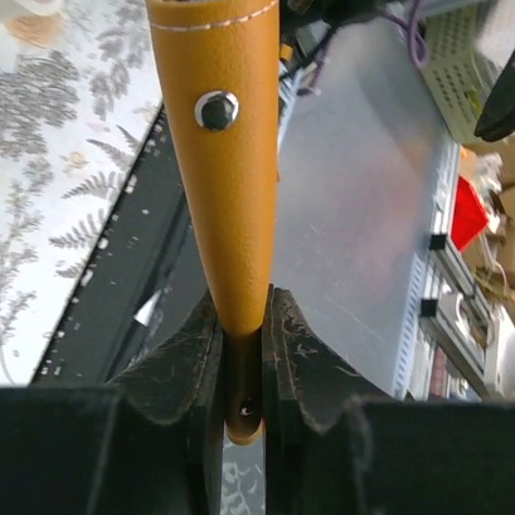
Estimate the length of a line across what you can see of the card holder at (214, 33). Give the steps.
Actual span ≈ 1.7 cm
Edge pixels: (170, 130), (275, 131)
Span in pixels = √((275 − 170)² + (131 − 130)²) = 105 px
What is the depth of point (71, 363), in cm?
33.0
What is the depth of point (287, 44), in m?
0.537
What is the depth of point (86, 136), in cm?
35.1
